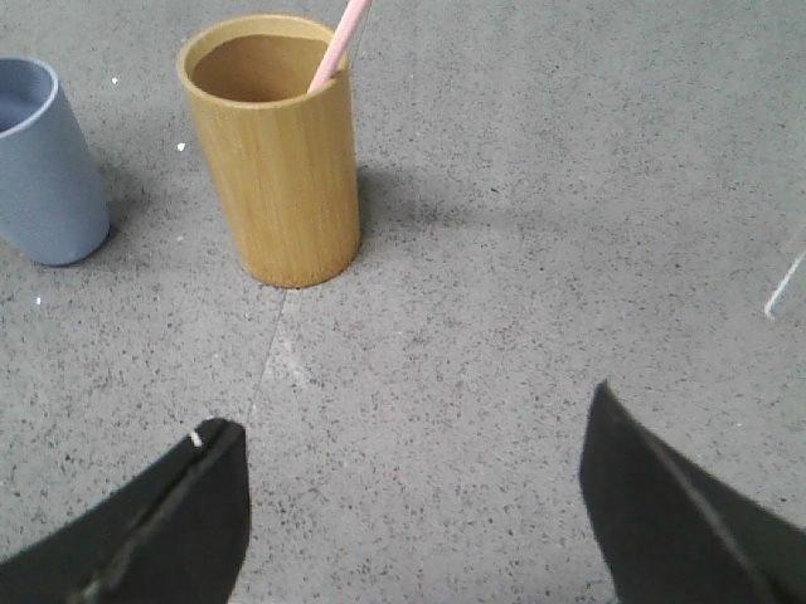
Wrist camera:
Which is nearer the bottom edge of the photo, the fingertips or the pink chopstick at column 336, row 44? The fingertips are nearer the bottom of the photo than the pink chopstick at column 336, row 44.
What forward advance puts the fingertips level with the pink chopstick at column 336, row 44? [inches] It's 7.7 in.
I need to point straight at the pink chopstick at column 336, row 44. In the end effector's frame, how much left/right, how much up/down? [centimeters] The gripper should go 3.2 cm to the left and 7.5 cm up.
